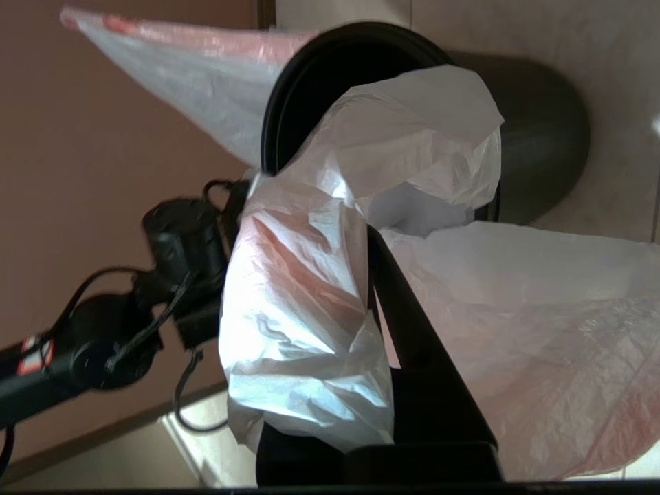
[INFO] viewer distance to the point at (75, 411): 65 cm
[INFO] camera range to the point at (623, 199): 47 cm
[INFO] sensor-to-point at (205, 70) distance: 52 cm
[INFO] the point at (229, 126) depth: 60 cm
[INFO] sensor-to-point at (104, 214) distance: 64 cm
